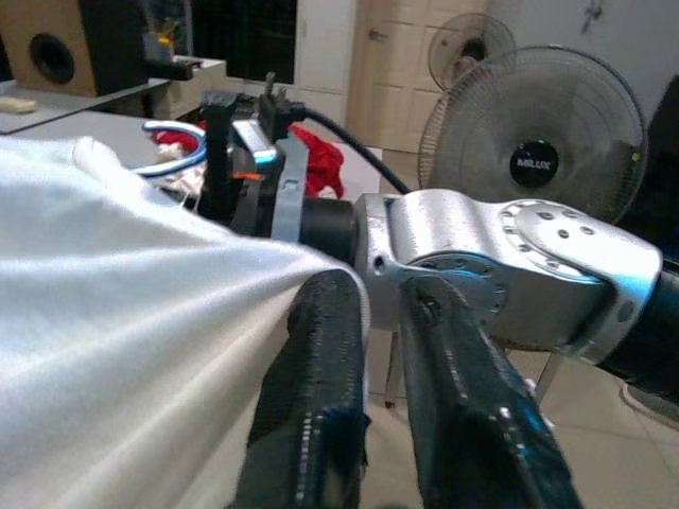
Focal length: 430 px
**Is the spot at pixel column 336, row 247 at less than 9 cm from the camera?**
Nope

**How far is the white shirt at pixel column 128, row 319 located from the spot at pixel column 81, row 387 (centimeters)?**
Around 1.5 cm, point to point.

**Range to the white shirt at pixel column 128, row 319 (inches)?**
Looks like 3.6 in.

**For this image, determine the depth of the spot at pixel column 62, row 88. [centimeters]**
Maybe 97.3 cm.

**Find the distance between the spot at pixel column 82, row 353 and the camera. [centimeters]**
Estimated at 8.4 cm.

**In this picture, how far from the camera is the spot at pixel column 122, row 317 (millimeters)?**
Depth: 90 mm.

